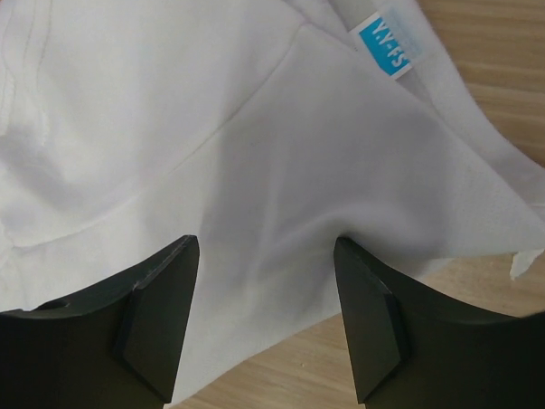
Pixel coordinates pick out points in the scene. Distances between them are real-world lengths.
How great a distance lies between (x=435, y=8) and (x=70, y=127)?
0.563 ft

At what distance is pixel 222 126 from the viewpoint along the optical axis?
0.158m

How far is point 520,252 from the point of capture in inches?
5.48

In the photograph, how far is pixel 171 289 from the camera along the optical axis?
110 millimetres

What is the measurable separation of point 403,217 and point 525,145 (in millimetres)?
51

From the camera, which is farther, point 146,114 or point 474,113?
point 146,114

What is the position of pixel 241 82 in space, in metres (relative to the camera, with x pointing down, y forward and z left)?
(-0.052, 0.151, 0.013)

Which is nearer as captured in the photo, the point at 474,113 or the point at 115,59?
the point at 474,113

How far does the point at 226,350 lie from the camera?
7.17 inches

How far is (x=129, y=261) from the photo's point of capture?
0.185 metres

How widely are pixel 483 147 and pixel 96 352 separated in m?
0.141

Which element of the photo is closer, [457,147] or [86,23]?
[457,147]

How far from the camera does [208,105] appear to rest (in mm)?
156

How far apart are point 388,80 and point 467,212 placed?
6.0cm

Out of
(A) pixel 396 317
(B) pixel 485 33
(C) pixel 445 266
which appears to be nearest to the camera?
(A) pixel 396 317

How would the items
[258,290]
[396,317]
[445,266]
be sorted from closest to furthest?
[396,317] → [445,266] → [258,290]

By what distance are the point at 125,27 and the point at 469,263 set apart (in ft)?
0.593

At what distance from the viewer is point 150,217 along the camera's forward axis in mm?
177

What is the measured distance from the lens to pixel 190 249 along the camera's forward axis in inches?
5.36

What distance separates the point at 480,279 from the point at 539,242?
1.01 inches

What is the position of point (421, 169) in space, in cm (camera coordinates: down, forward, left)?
(-1.4, 14.1, -6.0)

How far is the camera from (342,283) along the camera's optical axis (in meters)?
0.135

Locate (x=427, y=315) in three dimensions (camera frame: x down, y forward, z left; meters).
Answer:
(0.021, 0.068, -0.030)
